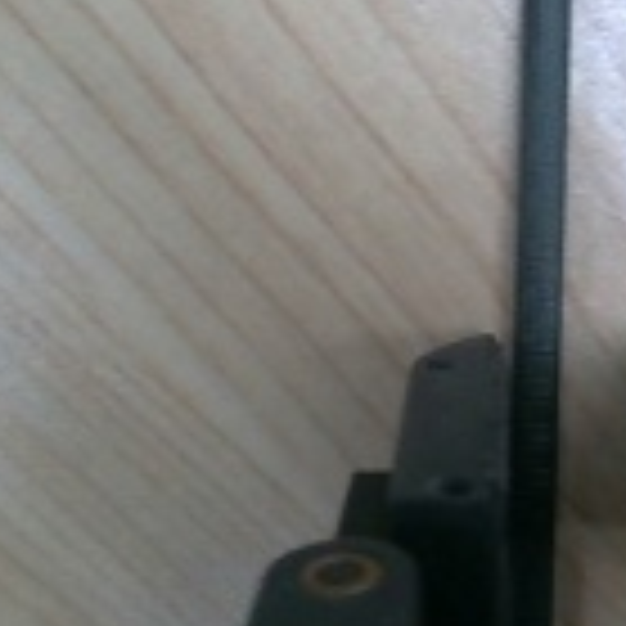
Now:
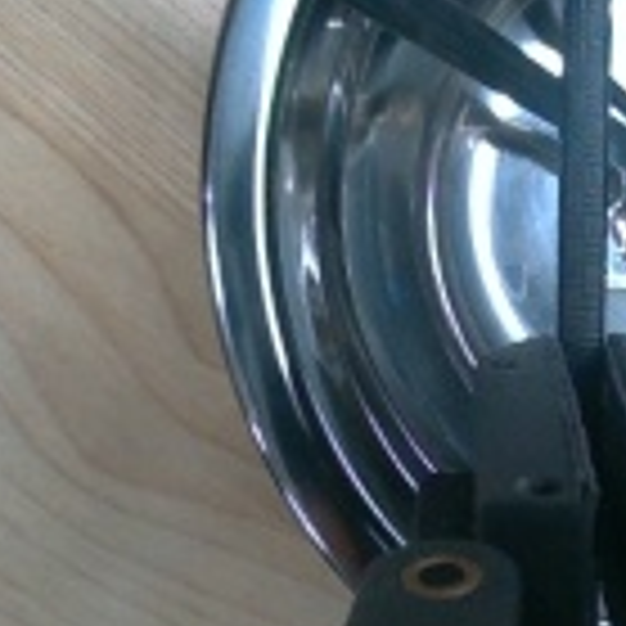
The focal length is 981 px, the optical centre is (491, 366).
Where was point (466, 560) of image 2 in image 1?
on the gripper
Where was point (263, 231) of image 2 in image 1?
moved
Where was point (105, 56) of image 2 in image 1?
out of view
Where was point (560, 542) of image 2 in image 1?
on the gripper
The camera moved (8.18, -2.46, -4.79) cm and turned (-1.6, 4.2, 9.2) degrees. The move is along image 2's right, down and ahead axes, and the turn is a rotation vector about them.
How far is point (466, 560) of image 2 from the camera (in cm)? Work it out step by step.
Same point in image 1: it moves with the camera, so can't triangulate
Depth by eye ≈ 7.3 cm
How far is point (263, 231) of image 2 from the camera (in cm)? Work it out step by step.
Same point in image 1: it moved, so can't triangulate
Depth by eye ≈ 10.7 cm
